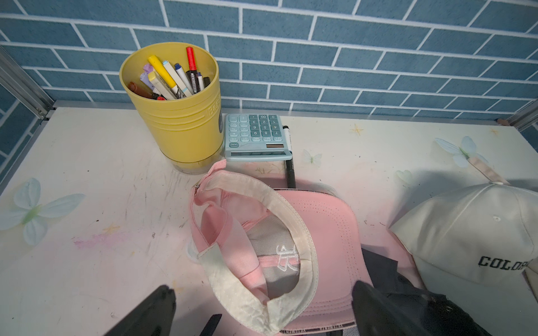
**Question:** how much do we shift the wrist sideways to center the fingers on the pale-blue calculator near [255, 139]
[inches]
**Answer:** 0.6 in left

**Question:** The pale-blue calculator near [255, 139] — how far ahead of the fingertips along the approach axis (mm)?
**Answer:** 297 mm

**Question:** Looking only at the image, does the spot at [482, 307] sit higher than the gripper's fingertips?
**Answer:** no

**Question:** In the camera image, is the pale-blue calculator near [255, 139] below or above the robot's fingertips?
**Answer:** above

